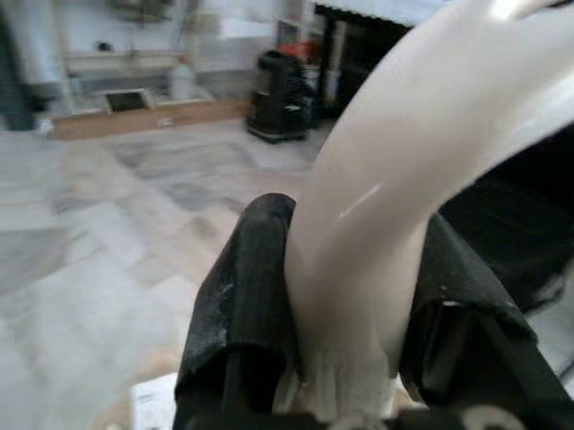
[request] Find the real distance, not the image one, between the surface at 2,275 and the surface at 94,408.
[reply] roughly 0.498 m
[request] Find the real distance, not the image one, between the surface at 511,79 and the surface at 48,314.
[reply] roughly 1.114 m
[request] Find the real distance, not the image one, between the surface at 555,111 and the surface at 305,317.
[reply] roughly 0.056 m
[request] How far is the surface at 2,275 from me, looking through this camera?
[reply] roughly 1.004 m
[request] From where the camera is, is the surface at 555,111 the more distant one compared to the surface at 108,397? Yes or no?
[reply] no
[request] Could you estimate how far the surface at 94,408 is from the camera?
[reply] roughly 0.786 m
